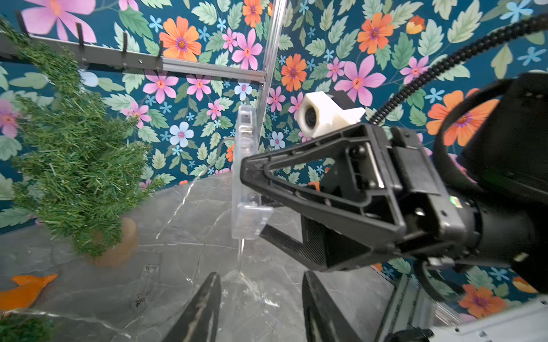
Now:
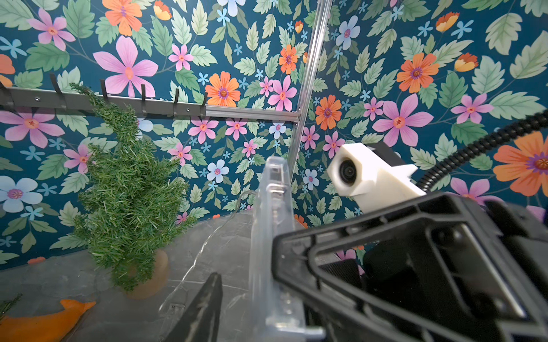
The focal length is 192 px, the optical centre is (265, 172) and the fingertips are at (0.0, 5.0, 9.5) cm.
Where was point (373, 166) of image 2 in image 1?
[330, 112]
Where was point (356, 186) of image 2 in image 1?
[316, 128]
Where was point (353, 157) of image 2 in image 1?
[313, 104]
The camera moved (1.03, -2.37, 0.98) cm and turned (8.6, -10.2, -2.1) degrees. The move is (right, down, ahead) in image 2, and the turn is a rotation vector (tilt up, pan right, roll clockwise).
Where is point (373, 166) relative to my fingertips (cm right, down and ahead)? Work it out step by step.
In image 1: (330, 112)
Lens distortion: small, but non-square pixels can throw off triangulation
Depth by eye ≈ 14.7 cm
Right of the camera = (x - centre x) · depth / focal length = (373 - 265) · 14.7 / 192 = 8.3 cm
Down from the camera = (y - centre y) · depth / focal length = (166 - 172) · 14.7 / 192 = -0.5 cm
From the fingertips = (right, down, depth) - fingertips = (8.3, -0.5, 14.7) - (0.0, 5.0, 9.5) = (8.3, -5.5, 5.2) cm
Between the fingers? no
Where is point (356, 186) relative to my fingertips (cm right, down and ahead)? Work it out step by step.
In image 1: (316, 128)
Lens distortion: small, but non-square pixels can throw off triangulation
Depth by eye ≈ 15.0 cm
Right of the camera = (x - centre x) · depth / focal length = (356 - 265) · 15.0 / 192 = 7.1 cm
Down from the camera = (y - centre y) · depth / focal length = (186 - 172) · 15.0 / 192 = 1.1 cm
From the fingertips = (right, down, depth) - fingertips = (7.1, 1.1, 15.0) - (0.0, 5.0, 9.5) = (7.1, -3.9, 5.5) cm
Between the fingers? no
